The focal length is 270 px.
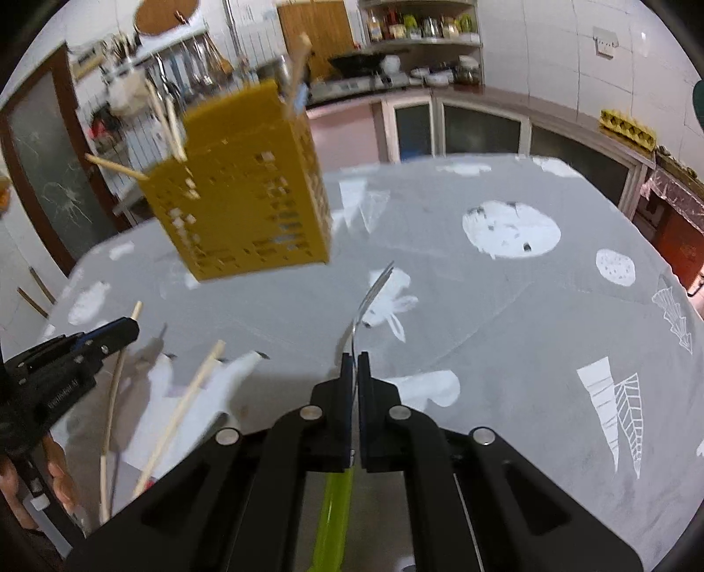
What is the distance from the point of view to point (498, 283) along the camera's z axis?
0.19m

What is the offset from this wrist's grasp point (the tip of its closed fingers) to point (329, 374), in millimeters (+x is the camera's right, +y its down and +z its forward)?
(-16, 19, 40)

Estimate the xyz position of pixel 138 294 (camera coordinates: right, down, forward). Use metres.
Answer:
(-0.273, 0.007, 0.267)

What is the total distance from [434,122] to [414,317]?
1413 mm

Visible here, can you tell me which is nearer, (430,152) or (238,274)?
(238,274)

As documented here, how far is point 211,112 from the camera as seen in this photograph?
198mm

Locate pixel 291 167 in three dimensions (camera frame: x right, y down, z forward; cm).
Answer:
(-4.6, -8.9, 18.2)

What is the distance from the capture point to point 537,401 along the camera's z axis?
0.13 m

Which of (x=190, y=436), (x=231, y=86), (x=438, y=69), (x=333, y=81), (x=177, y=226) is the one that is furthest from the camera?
(x=438, y=69)

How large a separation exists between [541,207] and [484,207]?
0.260 ft

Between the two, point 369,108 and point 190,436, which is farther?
point 369,108

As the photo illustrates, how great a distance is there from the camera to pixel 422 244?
238 millimetres

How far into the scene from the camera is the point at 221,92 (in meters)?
1.02

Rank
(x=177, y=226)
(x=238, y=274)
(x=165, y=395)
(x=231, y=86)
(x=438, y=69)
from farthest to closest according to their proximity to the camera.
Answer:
1. (x=438, y=69)
2. (x=231, y=86)
3. (x=238, y=274)
4. (x=177, y=226)
5. (x=165, y=395)

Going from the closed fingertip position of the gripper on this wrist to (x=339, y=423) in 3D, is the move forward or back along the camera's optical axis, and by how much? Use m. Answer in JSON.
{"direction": "back", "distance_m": 0.052}

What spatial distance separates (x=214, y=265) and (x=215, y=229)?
0.04 metres

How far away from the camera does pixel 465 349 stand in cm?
16.4

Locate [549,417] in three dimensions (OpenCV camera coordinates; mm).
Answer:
(119, 78, 118)

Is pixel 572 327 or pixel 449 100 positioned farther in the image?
pixel 449 100

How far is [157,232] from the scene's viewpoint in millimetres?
370

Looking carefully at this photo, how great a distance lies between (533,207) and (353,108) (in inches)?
41.96

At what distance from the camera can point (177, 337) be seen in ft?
0.69

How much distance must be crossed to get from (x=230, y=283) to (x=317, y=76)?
155.1 cm

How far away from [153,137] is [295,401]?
4.997 feet

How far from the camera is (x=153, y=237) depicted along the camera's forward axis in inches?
14.28

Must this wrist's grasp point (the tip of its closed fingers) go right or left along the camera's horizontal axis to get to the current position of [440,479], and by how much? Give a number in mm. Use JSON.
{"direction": "right", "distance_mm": 20}

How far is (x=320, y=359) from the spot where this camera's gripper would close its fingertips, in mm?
55
